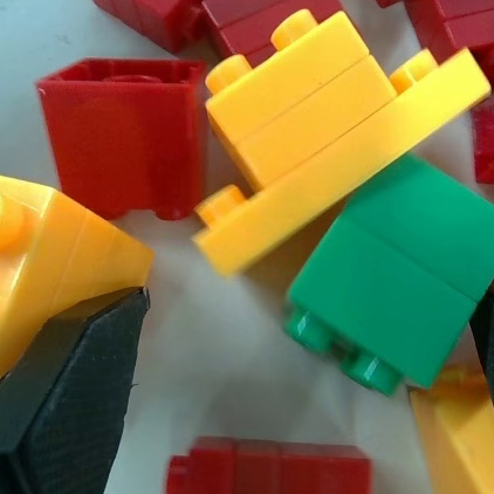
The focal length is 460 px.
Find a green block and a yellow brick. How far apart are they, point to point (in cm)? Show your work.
Green block: pixel (403, 279), depth ~ 8.9 cm
Yellow brick: pixel (326, 134), depth ~ 8.8 cm
Gap across the image ~ 3.1 cm
Depth gap = 8.9 - 8.8 = 0.1 cm
Total distance = sqrt(gap across the image**2 + depth gap**2) = sqrt(3.1**2 + 0.1**2) = 3.1 cm
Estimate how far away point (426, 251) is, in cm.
9.0
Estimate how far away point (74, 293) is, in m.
0.084
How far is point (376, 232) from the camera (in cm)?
9.0
